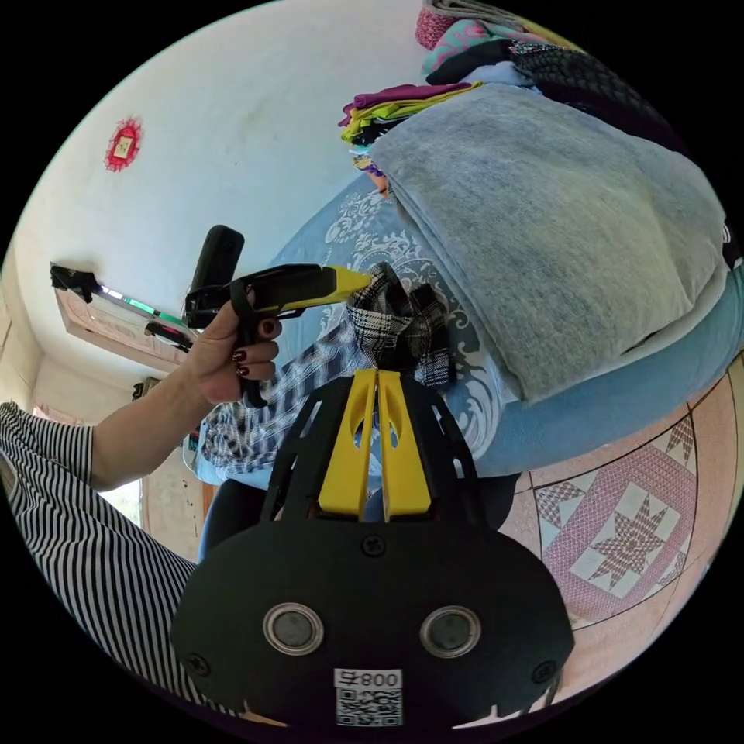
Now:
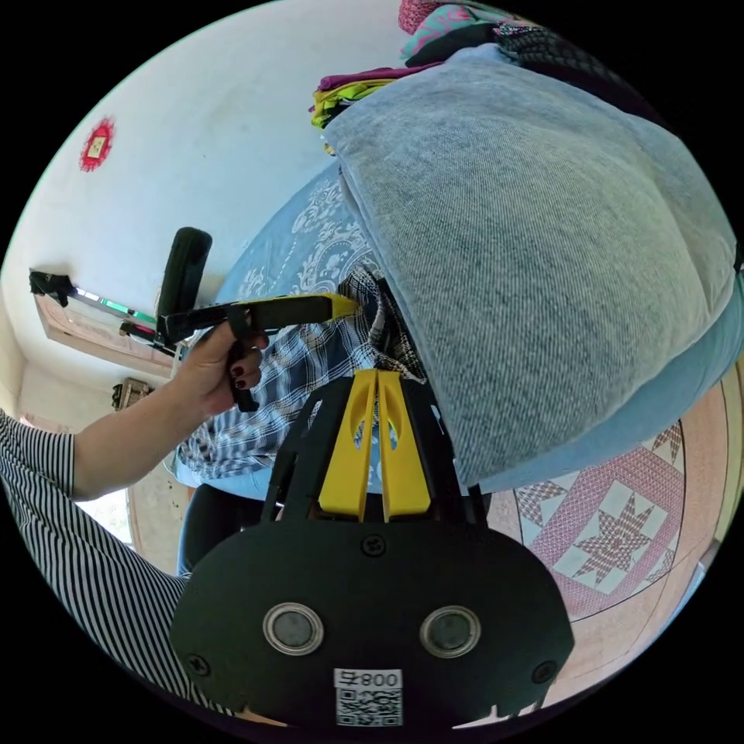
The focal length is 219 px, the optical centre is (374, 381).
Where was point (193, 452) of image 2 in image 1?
[218, 449]
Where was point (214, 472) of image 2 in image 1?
[245, 467]
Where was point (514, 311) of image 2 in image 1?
[546, 301]
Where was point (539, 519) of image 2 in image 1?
[558, 521]
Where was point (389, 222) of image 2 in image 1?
[460, 243]
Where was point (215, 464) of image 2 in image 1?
[246, 459]
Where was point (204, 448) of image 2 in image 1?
[232, 444]
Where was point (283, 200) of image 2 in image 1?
[312, 211]
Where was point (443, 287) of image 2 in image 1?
[505, 287]
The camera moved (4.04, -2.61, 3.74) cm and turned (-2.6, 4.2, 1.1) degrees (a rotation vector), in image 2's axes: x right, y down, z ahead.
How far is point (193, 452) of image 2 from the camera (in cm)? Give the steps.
Match in image 1: (218, 449)
Lens distortion: too large to triangulate
Depth by eye ≈ 71.0 cm
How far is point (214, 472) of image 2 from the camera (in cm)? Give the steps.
Match in image 1: (245, 467)
Lens distortion: too large to triangulate
Depth by eye ≈ 48.1 cm
